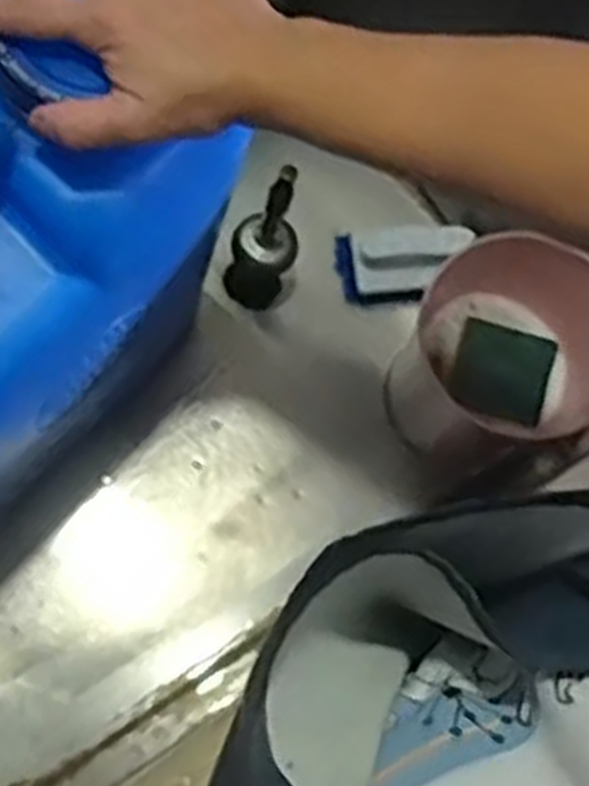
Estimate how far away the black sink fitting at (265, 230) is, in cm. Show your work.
Endpoints: (293, 165), (245, 309)
Physical size ≈ 12.2 cm
Size in pixels = √((293 - 245)² + (309 - 165)²) = 152 px
Focal length ≈ 1070 px
Depth = focal length × physical size / size in pixels = 1070 × 12.2 / 152 = 85.9 cm
